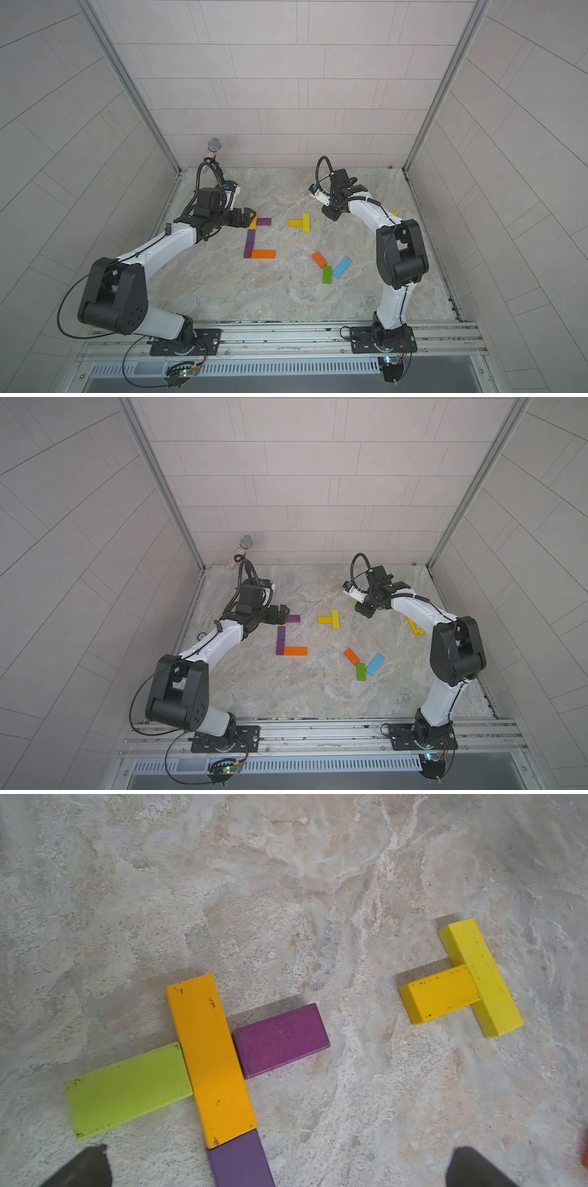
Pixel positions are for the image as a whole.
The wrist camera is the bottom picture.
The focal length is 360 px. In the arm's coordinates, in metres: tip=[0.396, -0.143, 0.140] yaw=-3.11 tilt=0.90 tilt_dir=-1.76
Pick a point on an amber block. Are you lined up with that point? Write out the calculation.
Amber block: pixel (208, 1057)
Spot straight below the gripper: (225, 1139)
Gap right in the picture ≈ -0.012 m
Gap up in the picture ≈ 0.039 m
Picture right, in the arm's axes = (cos(yaw), sin(yaw)) = (cos(-3.11), sin(-3.11)) = (-1.000, -0.032)
Picture up, in the arm's axes = (-sin(yaw), cos(yaw)) = (0.032, -1.000)
Move = gap right · picture right + gap up · picture up = -0.012 · (-1.000, -0.032) + 0.039 · (0.032, -1.000) = (0.013, -0.039) m
Goal = tip + move = (0.396, -0.143) + (0.013, -0.039) = (0.409, -0.182) m
Distance to move = √(0.013² + (-0.039)²) = 0.041 m
Lined up (within 0.02 m)? 0.041 ≥ 0.02, so no
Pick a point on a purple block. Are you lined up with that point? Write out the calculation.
Purple block: pixel (281, 1040)
Spot straight below the gripper: (225, 1139)
Gap right in the picture ≈ 0.031 m
Gap up in the picture ≈ 0.051 m
Picture right, in the arm's axes = (cos(yaw), sin(yaw)) = (cos(-3.11), sin(-3.11)) = (-1.000, -0.032)
Picture up, in the arm's axes = (-sin(yaw), cos(yaw)) = (0.032, -1.000)
Move = gap right · picture right + gap up · picture up = 0.031 · (-1.000, -0.032) + 0.051 · (0.032, -1.000) = (-0.029, -0.052) m
Goal = tip + move = (0.396, -0.143) + (-0.029, -0.052) = (0.367, -0.195) m
Distance to move = √((-0.029)² + (-0.052)²) = 0.060 m
Lined up (within 0.02 m)? 0.060 ≥ 0.02, so no
